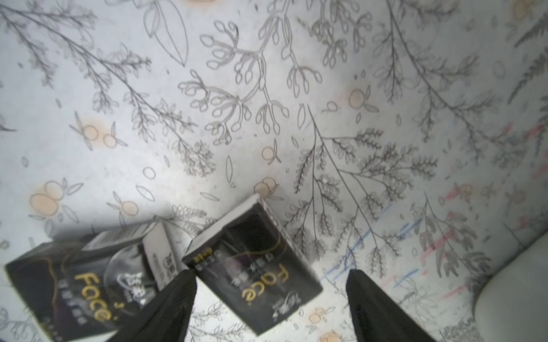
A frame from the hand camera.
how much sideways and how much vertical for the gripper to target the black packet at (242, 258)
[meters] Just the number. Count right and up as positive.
(-0.015, 0.010)
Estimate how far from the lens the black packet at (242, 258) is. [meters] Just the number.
0.094
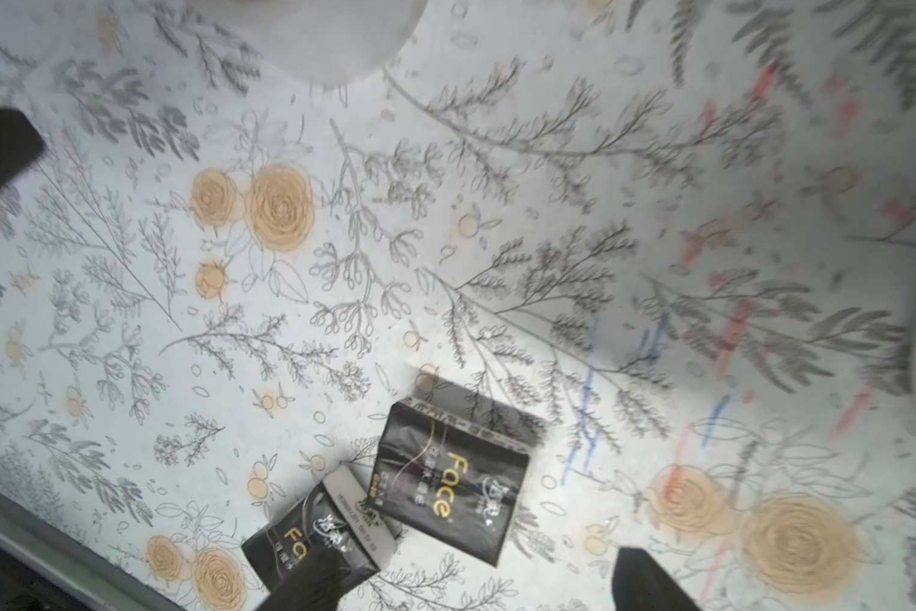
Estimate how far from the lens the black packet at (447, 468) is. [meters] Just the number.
0.166
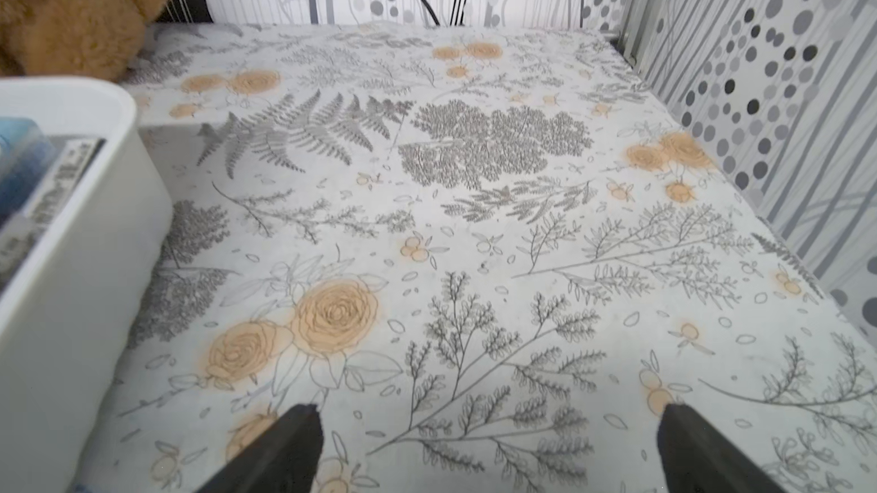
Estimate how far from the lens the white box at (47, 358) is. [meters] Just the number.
0.120
